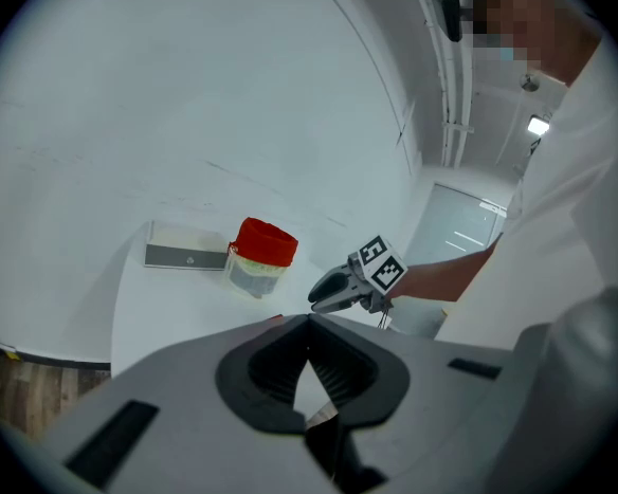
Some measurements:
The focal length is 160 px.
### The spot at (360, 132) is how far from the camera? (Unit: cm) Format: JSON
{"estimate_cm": 83.4}

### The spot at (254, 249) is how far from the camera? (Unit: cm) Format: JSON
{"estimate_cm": 39.6}

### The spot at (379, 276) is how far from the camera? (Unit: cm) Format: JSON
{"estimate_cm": 26.0}

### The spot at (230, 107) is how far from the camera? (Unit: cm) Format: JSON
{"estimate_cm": 37.4}

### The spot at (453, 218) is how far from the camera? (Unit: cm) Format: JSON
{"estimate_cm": 188.0}

